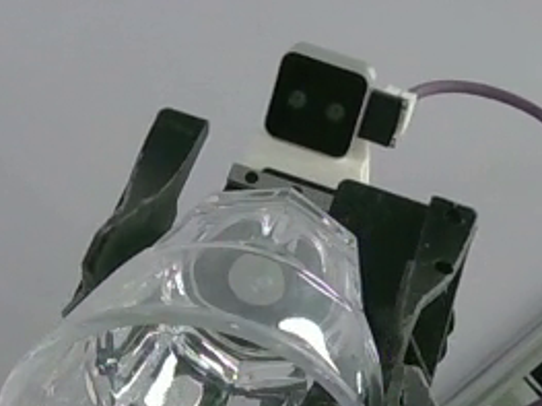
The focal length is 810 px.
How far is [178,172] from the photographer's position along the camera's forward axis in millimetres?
321

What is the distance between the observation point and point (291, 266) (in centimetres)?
15.1

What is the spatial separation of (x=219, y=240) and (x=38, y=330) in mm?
643

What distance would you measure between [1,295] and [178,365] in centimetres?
62.5

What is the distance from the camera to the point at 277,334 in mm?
127

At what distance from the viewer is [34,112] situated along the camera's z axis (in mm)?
700

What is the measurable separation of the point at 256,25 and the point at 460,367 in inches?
16.23

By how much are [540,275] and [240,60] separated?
384mm

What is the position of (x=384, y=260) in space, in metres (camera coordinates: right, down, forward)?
(0.047, 0.024, 0.328)

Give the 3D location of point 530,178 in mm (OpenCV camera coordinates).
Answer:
(260, -25, 788)

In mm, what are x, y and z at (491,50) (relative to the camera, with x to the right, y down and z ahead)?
(205, -141, 743)

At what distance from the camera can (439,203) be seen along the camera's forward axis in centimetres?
33.4

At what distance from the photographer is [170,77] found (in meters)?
0.709

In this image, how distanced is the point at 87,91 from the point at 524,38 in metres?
0.394

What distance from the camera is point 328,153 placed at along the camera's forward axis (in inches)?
14.53

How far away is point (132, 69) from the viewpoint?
2.302 ft

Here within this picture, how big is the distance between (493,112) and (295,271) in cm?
65.3

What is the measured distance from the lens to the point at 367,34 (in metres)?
0.721
